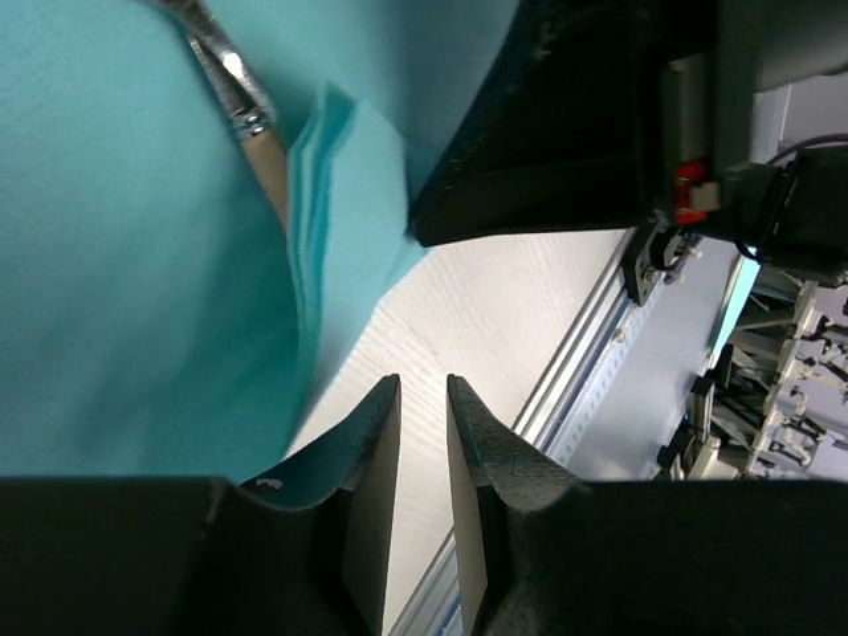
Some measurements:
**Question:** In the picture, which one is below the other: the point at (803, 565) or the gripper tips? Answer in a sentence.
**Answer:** In the picture, the point at (803, 565) is below the gripper tips.

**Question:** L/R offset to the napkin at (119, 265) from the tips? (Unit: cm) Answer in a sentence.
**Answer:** Compared with the fingertips, the napkin at (119, 265) sits off to the side by 7.1 centimeters to the left.

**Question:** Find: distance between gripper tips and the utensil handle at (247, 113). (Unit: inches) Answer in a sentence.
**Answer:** The distance from the fingertips to the utensil handle at (247, 113) is 3.4 inches.

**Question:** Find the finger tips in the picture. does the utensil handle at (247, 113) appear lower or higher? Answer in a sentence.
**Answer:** The utensil handle at (247, 113) is higher in the picture.

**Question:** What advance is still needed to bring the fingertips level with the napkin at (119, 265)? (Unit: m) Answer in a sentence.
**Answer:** Only counting the approach direction, the napkin at (119, 265) is forward of the fingertip plane by 0.007 meters.

